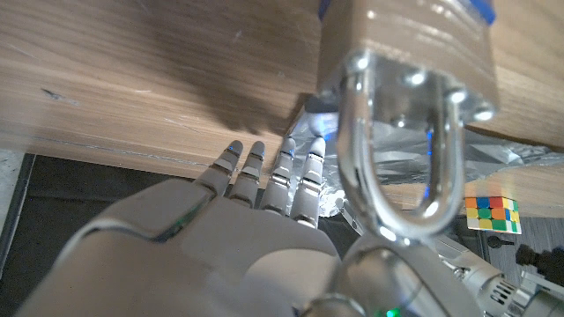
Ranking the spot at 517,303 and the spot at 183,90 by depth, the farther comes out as the spot at 517,303.
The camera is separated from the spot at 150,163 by 45 centimeters.
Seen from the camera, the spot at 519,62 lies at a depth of 9 centimeters.
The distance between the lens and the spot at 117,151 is 37 centimeters.
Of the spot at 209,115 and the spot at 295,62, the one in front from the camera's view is the spot at 295,62.
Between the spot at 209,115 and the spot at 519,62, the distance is 20 centimeters.
